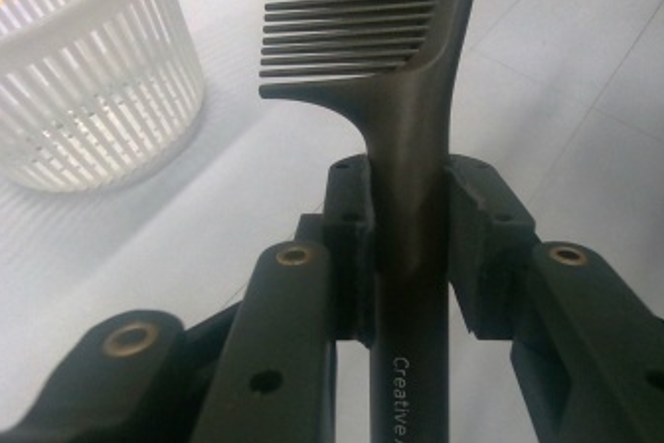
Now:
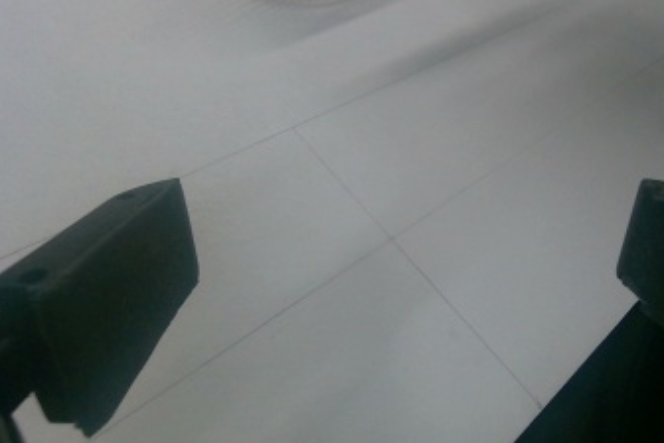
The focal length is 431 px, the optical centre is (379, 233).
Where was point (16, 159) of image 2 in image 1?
out of view
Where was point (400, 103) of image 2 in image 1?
hidden
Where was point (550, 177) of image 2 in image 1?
[485, 367]
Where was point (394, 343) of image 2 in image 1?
out of view
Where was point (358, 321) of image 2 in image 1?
out of view
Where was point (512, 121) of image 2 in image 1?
hidden
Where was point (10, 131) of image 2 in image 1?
out of view
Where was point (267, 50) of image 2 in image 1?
[68, 290]
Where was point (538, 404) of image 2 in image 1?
out of view
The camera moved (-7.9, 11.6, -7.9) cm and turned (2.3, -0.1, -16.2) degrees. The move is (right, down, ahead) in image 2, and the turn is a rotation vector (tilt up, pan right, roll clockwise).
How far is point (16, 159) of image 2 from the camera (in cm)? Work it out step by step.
Same point in image 1: out of view, so can't triangulate
Depth: about 21.6 cm
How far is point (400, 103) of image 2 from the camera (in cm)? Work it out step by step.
Same point in image 1: hidden, so can't triangulate
Depth: about 28.3 cm
